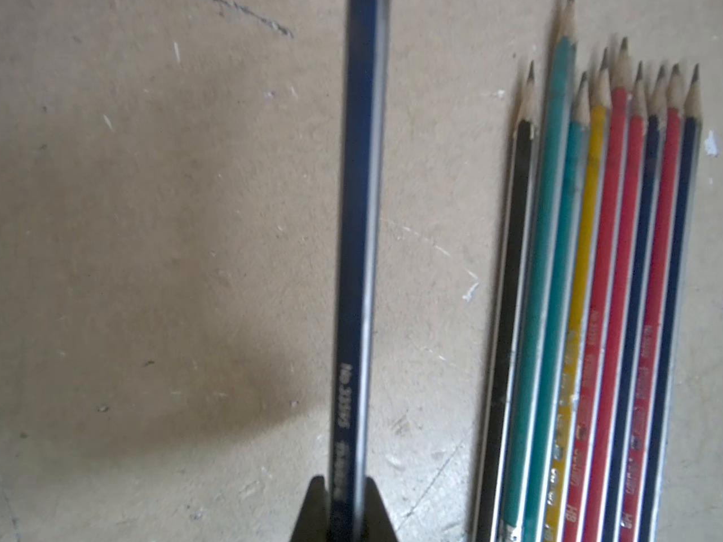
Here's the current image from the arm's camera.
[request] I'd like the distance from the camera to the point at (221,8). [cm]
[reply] 10.9
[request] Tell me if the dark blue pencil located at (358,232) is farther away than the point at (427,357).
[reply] no
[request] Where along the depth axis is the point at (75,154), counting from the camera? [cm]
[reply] 10.1
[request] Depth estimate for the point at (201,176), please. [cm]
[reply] 10.9
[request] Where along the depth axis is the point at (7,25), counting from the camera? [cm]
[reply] 9.7
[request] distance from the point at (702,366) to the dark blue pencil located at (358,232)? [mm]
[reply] 169
